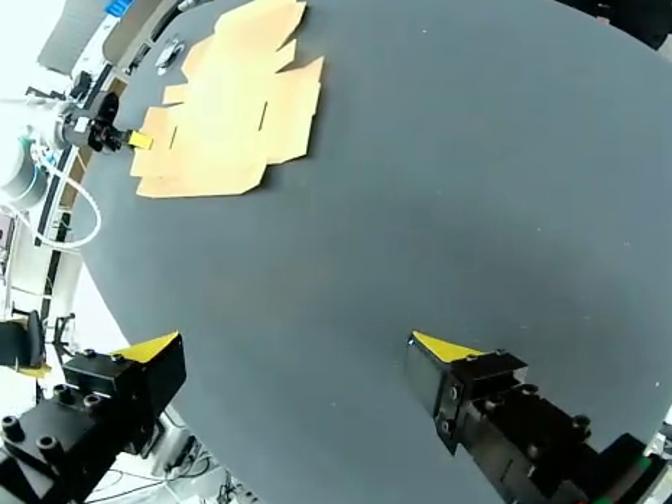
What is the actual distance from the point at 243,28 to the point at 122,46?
1.54 metres

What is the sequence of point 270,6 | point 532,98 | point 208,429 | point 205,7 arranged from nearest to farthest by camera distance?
point 532,98 < point 208,429 < point 270,6 < point 205,7

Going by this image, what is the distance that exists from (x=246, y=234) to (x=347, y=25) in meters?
0.31

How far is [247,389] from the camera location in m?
0.29

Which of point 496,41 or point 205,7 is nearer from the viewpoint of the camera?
point 496,41

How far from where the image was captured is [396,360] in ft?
0.79

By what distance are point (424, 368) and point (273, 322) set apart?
21.5 cm

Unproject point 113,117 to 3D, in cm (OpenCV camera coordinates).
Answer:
(-41.1, -25.1, 41.7)

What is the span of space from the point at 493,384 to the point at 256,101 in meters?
0.40

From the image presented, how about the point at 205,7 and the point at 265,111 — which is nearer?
the point at 265,111

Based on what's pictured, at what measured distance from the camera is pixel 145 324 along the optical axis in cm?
37.7

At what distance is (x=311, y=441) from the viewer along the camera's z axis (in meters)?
0.25

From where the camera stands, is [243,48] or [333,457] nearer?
[333,457]

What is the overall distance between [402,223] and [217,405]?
0.927ft

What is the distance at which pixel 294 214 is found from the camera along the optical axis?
0.997ft

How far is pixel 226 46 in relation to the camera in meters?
0.42

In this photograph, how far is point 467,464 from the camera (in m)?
0.20

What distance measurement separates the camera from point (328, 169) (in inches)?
11.70

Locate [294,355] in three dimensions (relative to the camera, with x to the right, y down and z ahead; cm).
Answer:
(-3.8, 10.0, 27.7)

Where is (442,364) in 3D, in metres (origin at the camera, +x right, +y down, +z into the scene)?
(0.035, 0.036, 0.088)

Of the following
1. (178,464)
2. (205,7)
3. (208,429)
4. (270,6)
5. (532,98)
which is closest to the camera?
(532,98)

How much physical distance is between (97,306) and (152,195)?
2243mm

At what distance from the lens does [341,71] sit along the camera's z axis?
1.028 ft
